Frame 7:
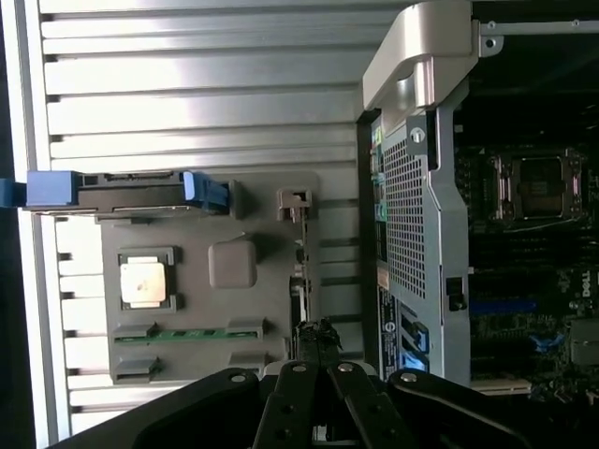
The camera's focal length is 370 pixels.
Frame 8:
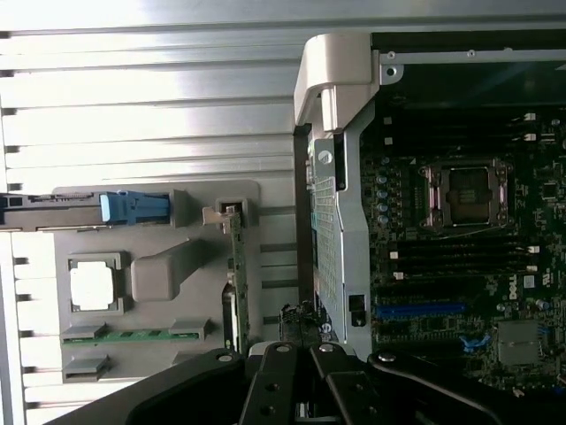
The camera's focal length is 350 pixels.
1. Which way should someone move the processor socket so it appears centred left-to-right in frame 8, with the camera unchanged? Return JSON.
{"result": "left"}
